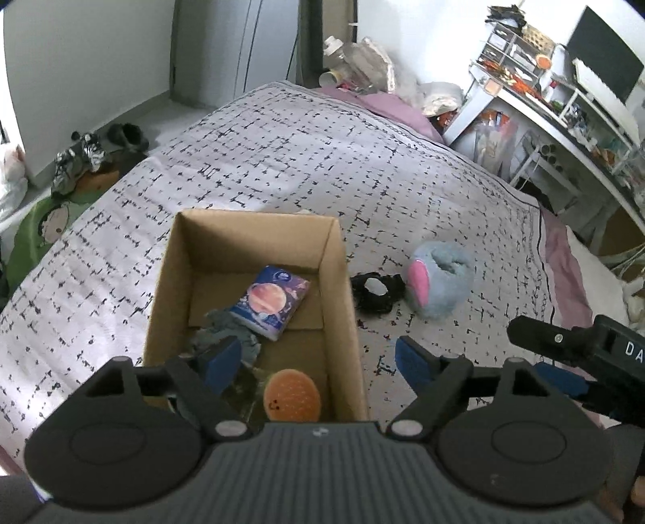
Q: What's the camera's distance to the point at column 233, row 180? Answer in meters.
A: 0.418 meters
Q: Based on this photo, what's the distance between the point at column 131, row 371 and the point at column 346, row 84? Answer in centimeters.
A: 95.4 centimeters
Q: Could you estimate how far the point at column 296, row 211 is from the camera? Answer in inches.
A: 15.5 inches
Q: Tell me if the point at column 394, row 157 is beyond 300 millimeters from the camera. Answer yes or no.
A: yes
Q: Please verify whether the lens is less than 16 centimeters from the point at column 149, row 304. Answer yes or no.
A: no
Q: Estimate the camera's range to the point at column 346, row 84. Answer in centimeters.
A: 80.2 centimeters
